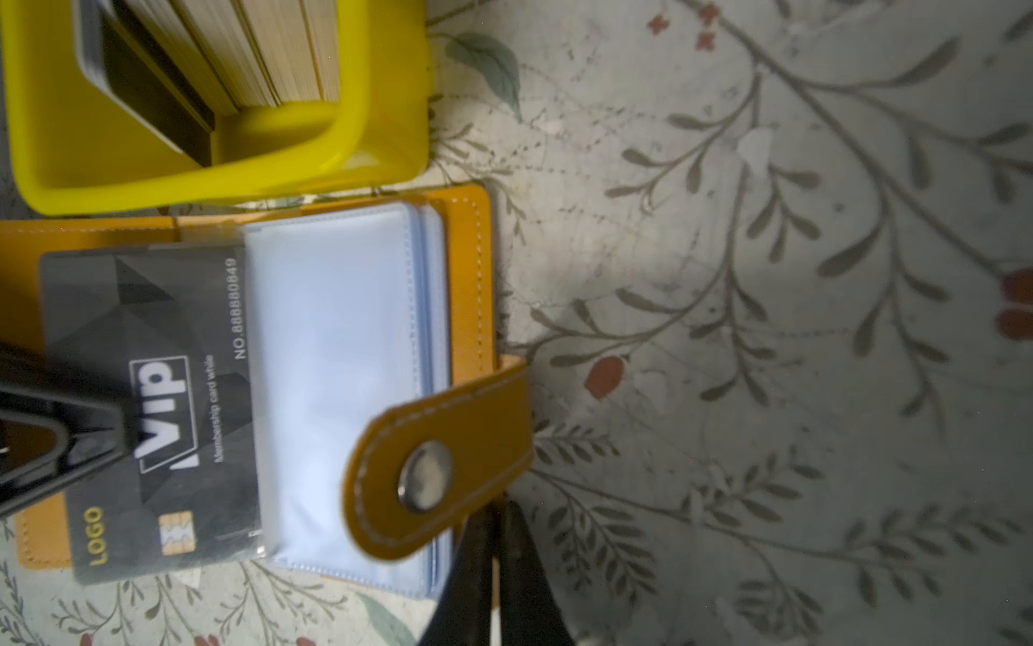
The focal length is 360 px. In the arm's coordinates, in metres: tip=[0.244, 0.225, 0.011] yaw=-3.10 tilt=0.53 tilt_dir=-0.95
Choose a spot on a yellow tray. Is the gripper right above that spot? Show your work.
Yellow tray: pixel (91, 162)
Going straight down, the gripper lands at: (499, 515)
Gap right in the picture ≈ -0.097 m
Gap up in the picture ≈ 0.087 m
Picture right, in the arm's axes = (cos(yaw), sin(yaw)) = (cos(-3.10), sin(-3.10)) = (-0.999, -0.042)
Picture up, in the arm's axes = (-sin(yaw), cos(yaw)) = (0.042, -0.999)
Move = gap right × picture right + gap up × picture up = -0.097 × (-0.999, -0.042) + 0.087 × (0.042, -0.999) = (0.101, -0.083) m
Target = tip + move = (0.244, 0.225) + (0.101, -0.083) = (0.345, 0.142) m
Distance to move = √(0.101² + (-0.083)²) = 0.131 m
Lined up (within 0.02 m)? 0.131 ≥ 0.02, so no
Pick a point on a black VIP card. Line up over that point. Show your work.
Black VIP card: pixel (145, 324)
Going straight down, the gripper lands at: (499, 515)
Gap right in the picture ≈ -0.096 m
Gap up in the picture ≈ 0.048 m
Picture right, in the arm's axes = (cos(yaw), sin(yaw)) = (cos(-3.10), sin(-3.10)) = (-0.999, -0.042)
Picture up, in the arm's axes = (-sin(yaw), cos(yaw)) = (0.042, -0.999)
Move = gap right × picture right + gap up × picture up = -0.096 × (-0.999, -0.042) + 0.048 × (0.042, -0.999) = (0.098, -0.044) m
Target = tip + move = (0.244, 0.225) + (0.098, -0.044) = (0.342, 0.181) m
Distance to move = √(0.098² + (-0.044)²) = 0.107 m
Lined up before moving (within 0.02 m)? 0.107 ≥ 0.02, so no
